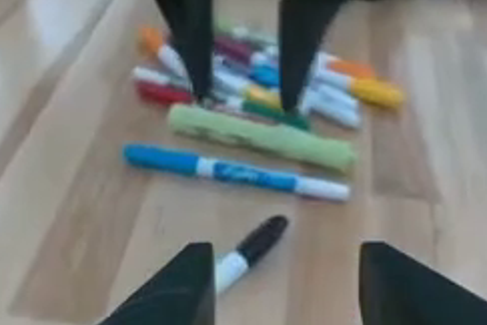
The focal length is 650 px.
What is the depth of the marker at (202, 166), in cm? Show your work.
Physical size ≈ 13.6 cm
Endpoints: (124, 151), (348, 196)
Size in pixels = √((348 - 124)² + (196 - 151)²) = 228 px
Distance = focal length × physical size / size in pixels = 650 × 13.6 / 228 = 38.8 cm
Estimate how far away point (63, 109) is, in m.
0.445
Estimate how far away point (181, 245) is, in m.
0.349
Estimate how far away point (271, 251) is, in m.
0.346
